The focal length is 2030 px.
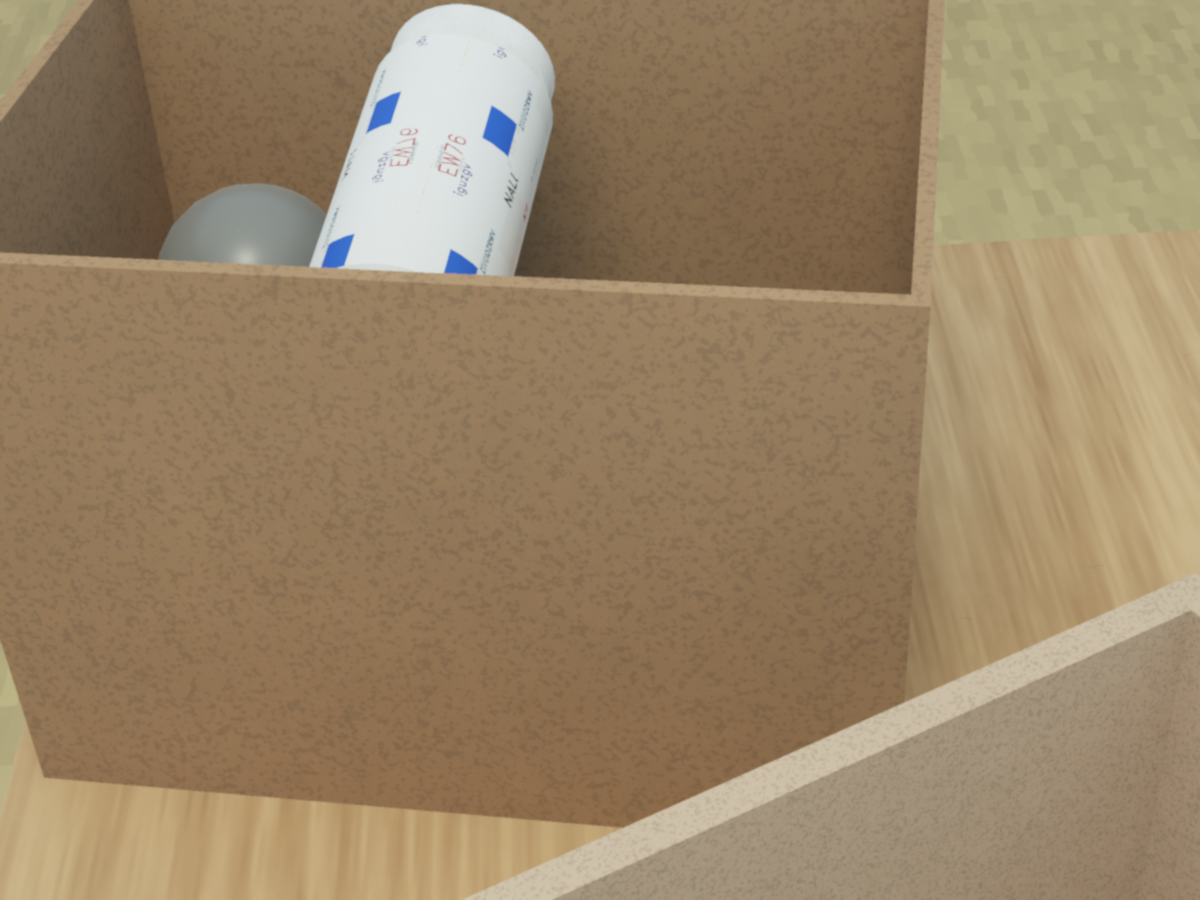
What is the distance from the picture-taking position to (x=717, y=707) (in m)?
0.648

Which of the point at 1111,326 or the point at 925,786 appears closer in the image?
the point at 925,786

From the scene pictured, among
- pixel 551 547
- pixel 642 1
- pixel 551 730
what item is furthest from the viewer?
pixel 642 1

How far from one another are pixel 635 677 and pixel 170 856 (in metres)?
0.177

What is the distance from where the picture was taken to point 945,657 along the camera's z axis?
748 millimetres

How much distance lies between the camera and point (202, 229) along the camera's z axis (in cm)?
66.4

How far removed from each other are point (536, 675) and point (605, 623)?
3.4cm

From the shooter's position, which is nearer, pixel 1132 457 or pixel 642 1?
pixel 642 1

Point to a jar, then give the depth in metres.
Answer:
(445, 150), 0.631 metres

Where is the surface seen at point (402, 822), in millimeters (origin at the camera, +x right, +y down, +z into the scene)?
(-68, 128, 698)

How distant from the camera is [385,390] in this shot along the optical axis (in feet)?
1.929

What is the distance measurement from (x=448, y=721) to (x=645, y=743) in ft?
0.216

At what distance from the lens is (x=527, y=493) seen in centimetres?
60.4

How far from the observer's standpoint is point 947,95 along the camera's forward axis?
2.793 m

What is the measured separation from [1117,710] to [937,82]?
0.708 feet

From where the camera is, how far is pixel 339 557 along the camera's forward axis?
63.3 cm

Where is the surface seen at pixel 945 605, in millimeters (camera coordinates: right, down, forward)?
(131, 59, 770)

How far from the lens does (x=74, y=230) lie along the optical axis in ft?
2.323
